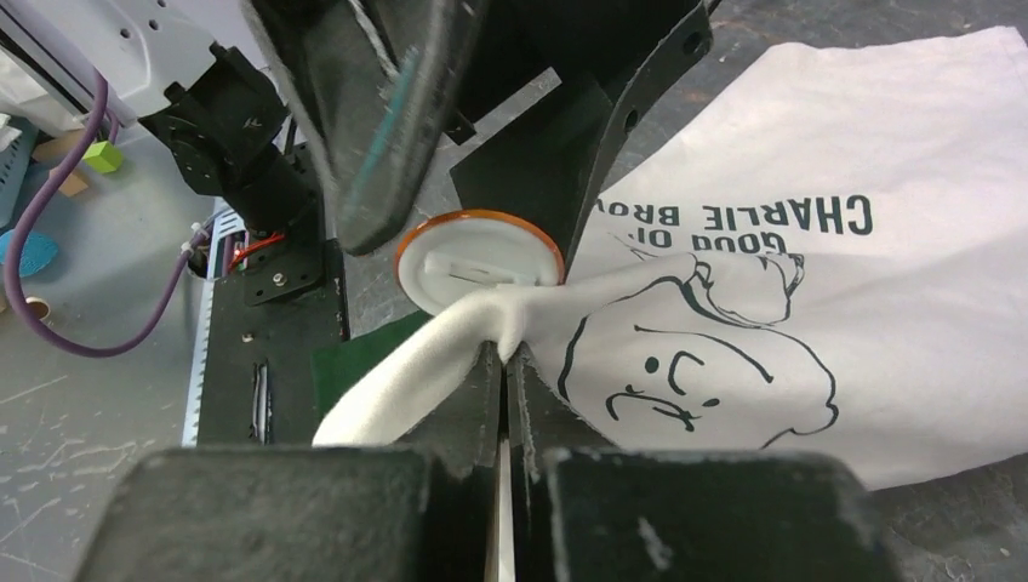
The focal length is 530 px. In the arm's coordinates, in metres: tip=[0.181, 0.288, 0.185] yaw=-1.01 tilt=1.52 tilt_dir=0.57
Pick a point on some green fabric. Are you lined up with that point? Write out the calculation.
Green fabric: pixel (341, 363)
Spot straight below the gripper: (505, 351)
Error right in the picture ≈ -0.163 m
Error up in the picture ≈ 0.108 m (measured parallel to the ground, though from here the point appears below the landing spot)
Picture right, in the arm's axes = (cos(yaw), sin(yaw)) = (cos(-1.01), sin(-1.01)) = (0.532, -0.847)
Picture up, in the arm's axes = (-sin(yaw), cos(yaw)) = (0.847, 0.532)
Move = error right * picture right + error up * picture up = -0.163 * (0.532, -0.847) + 0.108 * (0.847, 0.532) = (0.005, 0.196) m
Goal = tip + move = (0.181, 0.288) + (0.005, 0.196) = (0.186, 0.484) m
Distance to move = sqrt(0.005^2 + 0.196^2) = 0.196 m
Lined up (within 0.02 m)? 0.196 >= 0.02, so no
